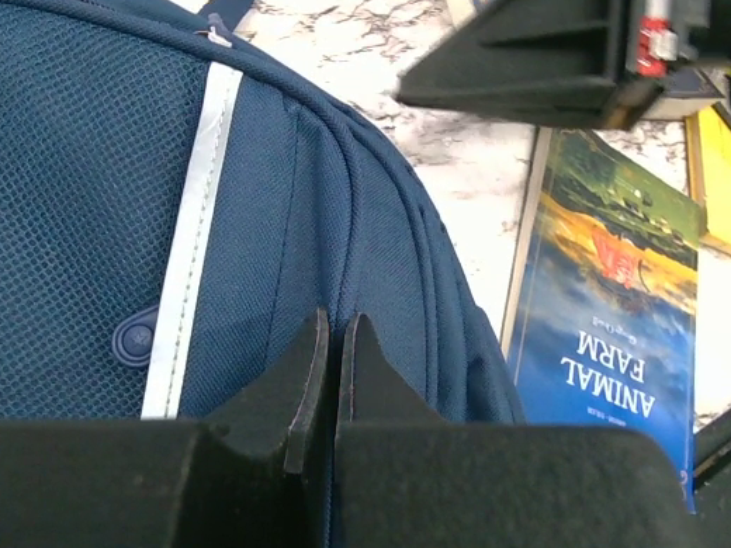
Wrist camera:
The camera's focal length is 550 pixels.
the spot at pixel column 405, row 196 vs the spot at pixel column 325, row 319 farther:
The spot at pixel column 405, row 196.
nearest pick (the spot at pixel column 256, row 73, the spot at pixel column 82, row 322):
The spot at pixel column 82, row 322.
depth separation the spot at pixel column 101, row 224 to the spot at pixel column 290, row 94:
0.033 meters.
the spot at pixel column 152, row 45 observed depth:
0.161 meters.
